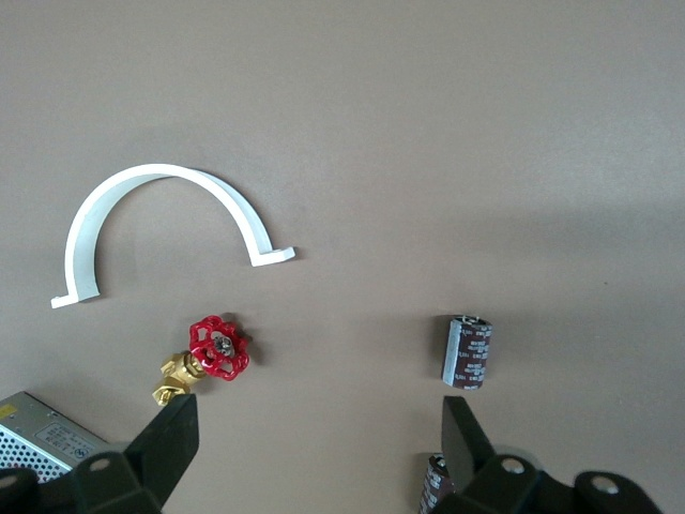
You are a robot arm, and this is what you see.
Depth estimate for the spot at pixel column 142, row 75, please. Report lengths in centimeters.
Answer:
32 centimeters
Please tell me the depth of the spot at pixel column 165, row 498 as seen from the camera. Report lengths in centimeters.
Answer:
13 centimeters
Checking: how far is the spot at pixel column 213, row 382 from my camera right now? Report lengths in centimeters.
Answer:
35 centimeters
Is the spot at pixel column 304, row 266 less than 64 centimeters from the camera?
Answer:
yes
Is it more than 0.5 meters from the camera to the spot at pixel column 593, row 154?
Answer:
no
